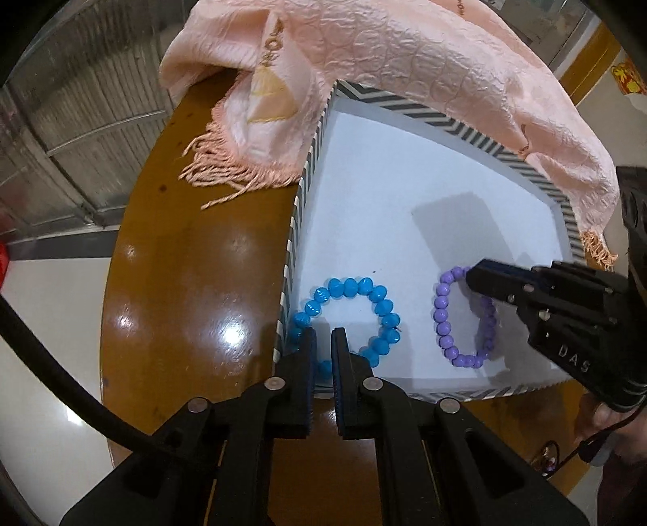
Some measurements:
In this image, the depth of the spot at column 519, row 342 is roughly 16 cm.
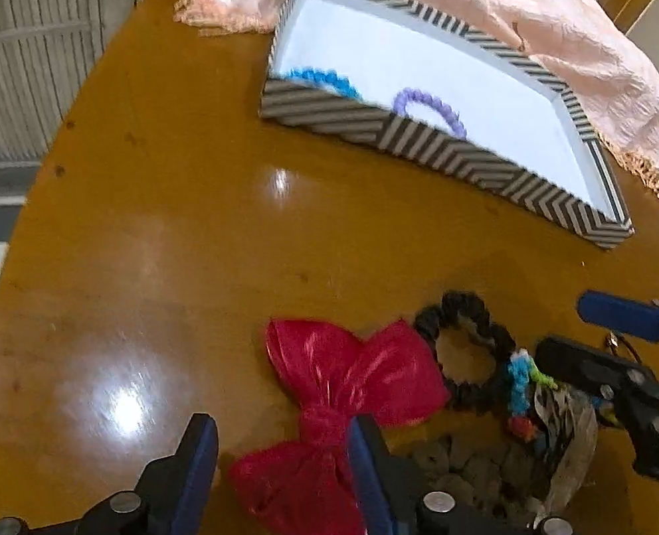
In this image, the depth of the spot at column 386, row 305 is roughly 21 cm.
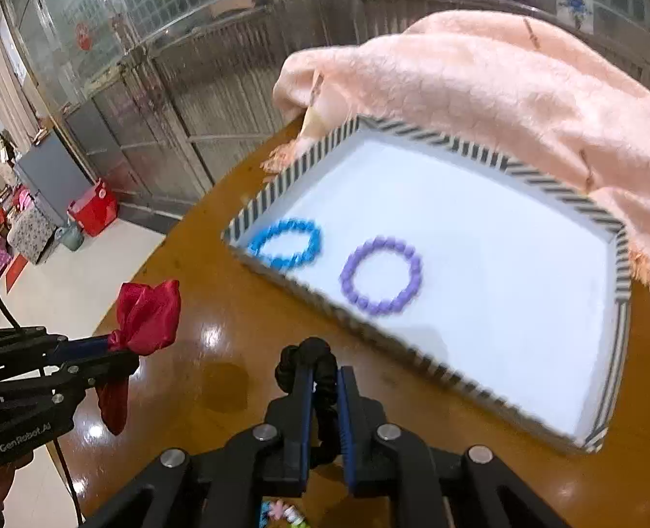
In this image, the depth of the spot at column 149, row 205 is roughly 188 cm.
